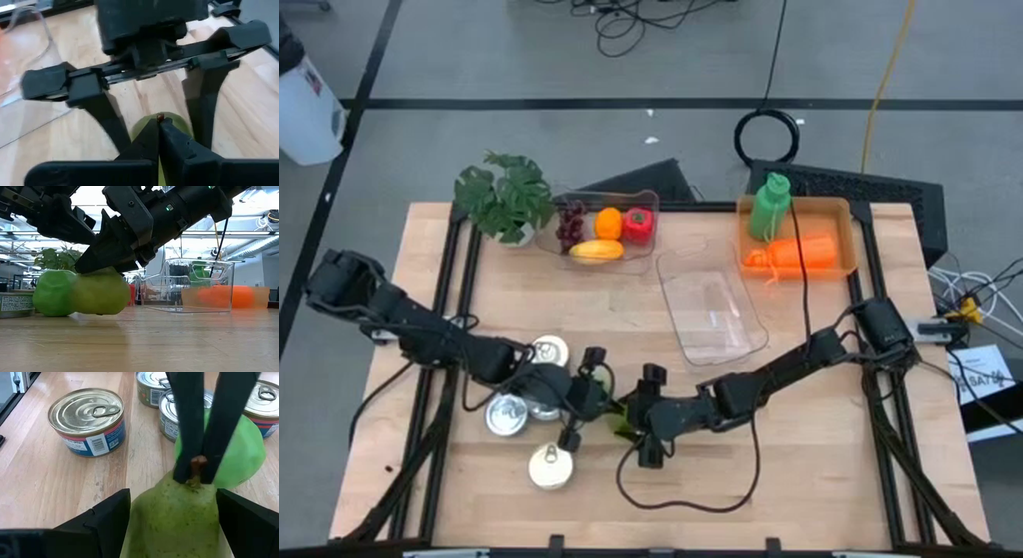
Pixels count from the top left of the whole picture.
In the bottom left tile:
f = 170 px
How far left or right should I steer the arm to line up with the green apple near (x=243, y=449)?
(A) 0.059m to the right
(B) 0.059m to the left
(A)
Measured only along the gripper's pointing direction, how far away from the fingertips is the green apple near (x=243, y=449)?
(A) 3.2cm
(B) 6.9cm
(A)
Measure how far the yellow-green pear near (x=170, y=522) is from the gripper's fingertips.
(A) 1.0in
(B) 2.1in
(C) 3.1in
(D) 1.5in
(A)
